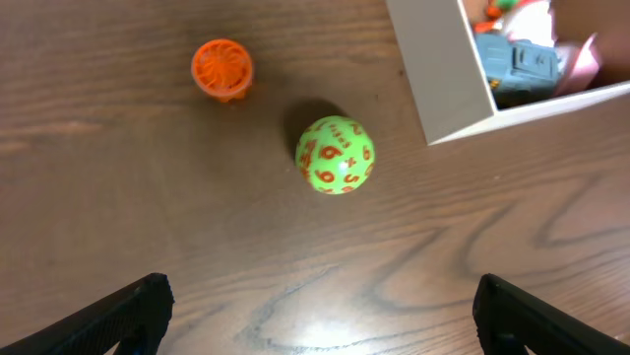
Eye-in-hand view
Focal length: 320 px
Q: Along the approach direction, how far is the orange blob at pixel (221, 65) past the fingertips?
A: approx. 22.7 cm
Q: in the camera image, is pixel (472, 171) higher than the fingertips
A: yes
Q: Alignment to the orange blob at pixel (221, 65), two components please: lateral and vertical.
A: left by 8.5 cm; up by 3.7 cm
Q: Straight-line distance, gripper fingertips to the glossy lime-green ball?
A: approx. 16.0 cm
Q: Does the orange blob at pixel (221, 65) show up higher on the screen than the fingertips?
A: yes
